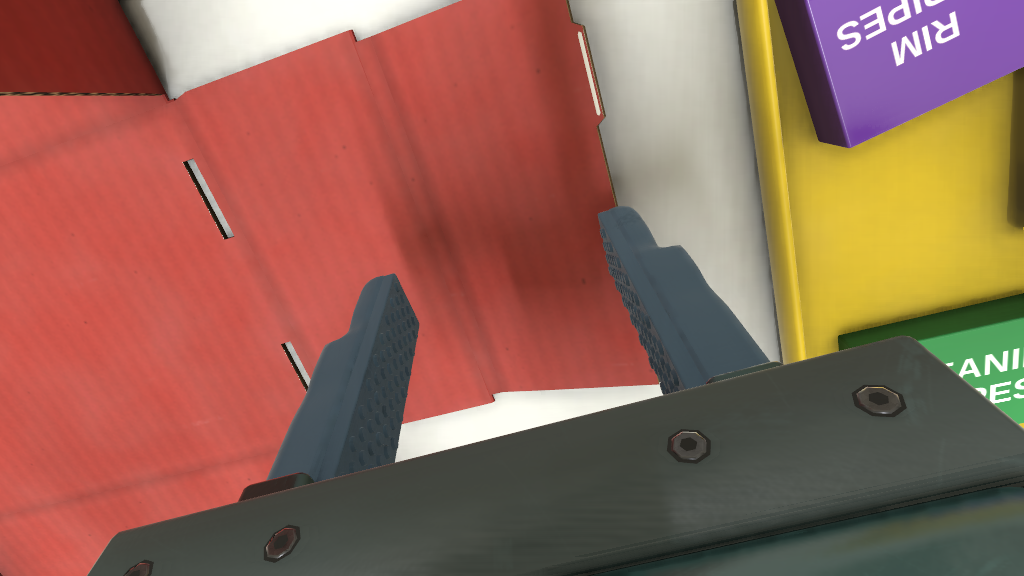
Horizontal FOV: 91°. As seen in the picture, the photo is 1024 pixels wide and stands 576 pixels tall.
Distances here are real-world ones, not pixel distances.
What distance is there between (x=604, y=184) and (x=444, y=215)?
6.5 cm

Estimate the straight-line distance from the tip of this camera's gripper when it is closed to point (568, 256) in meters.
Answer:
0.041

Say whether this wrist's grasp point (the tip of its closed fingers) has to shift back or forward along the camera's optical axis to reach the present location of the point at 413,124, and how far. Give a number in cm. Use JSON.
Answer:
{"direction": "forward", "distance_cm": 3.4}

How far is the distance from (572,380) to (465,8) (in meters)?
0.143

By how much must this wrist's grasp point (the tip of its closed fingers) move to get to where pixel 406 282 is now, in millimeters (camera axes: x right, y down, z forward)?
(-42, 3, 60)

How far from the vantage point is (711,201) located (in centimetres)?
19.7

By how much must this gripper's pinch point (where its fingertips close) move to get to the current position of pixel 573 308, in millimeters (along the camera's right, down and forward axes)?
(26, 13, 43)

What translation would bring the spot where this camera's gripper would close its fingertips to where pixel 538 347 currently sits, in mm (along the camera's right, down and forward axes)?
(13, 30, 59)

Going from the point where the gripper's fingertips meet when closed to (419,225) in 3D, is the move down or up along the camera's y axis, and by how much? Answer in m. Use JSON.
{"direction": "up", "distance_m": 0.020}

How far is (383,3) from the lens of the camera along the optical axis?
177 mm

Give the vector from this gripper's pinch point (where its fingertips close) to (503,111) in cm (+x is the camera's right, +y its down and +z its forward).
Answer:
(0.0, -5.4, 1.9)

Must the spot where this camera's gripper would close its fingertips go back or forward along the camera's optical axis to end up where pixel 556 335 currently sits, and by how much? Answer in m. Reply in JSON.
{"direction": "forward", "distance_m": 0.052}

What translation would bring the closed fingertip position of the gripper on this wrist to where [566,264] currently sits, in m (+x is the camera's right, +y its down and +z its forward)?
(0.023, -0.004, 0.036)

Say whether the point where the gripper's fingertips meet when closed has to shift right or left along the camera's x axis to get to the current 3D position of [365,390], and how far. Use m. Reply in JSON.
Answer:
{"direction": "left", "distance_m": 0.029}

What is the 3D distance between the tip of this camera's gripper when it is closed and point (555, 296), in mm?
49

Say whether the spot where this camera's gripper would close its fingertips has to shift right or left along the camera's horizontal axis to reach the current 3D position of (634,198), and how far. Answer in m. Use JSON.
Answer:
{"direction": "right", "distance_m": 0.050}

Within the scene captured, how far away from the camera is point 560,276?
0.192 meters

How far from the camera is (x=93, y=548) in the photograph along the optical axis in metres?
0.284

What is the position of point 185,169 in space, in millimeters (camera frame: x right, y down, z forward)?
(-128, -47, 200)

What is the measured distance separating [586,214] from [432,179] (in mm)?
61
